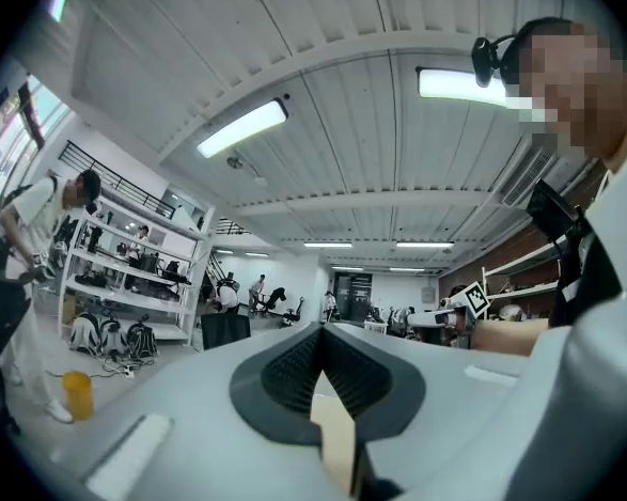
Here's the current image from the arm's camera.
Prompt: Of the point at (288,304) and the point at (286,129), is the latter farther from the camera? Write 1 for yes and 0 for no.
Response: 0

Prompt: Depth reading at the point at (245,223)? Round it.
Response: ~3.8 meters

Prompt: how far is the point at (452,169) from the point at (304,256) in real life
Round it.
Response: ~5.0 meters

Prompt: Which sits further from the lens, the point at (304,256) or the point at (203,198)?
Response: The point at (304,256)

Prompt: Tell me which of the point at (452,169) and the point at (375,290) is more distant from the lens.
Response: The point at (375,290)

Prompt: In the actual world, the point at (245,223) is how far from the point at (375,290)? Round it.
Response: ~5.2 meters

